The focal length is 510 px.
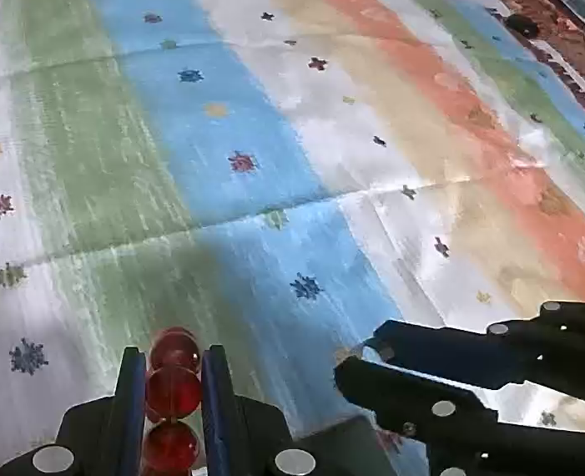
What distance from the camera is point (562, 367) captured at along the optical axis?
0.516 ft

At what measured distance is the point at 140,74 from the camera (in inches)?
17.40

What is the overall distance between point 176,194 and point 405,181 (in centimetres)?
21.0

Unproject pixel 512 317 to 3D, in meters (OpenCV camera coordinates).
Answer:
(0.188, 0.064, 0.402)

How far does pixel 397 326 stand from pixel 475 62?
2.026ft

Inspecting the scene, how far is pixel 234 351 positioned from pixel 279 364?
0.099 feet

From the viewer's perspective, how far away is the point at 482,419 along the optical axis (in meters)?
0.132

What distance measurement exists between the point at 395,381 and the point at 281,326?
0.178 meters

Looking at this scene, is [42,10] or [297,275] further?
[42,10]

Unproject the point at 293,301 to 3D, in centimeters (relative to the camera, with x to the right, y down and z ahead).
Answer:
(0.1, 4.2, 34.6)

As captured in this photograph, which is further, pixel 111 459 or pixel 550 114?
pixel 550 114

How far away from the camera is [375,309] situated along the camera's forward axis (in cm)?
36.3

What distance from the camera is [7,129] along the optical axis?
35.6cm

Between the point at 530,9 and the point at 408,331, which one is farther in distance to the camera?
the point at 530,9

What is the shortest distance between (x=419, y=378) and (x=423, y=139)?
0.394m

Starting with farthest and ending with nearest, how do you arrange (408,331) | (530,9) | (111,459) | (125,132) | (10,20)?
1. (530,9)
2. (10,20)
3. (125,132)
4. (408,331)
5. (111,459)

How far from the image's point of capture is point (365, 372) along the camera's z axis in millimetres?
169

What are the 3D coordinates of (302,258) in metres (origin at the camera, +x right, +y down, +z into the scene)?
(0.007, 0.015, 0.370)

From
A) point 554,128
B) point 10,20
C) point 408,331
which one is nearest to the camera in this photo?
point 408,331

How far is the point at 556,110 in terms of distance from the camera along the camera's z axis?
27.16 inches

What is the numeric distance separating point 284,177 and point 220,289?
121 mm

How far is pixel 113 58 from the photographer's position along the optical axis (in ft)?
1.462

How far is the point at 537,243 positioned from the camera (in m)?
0.475
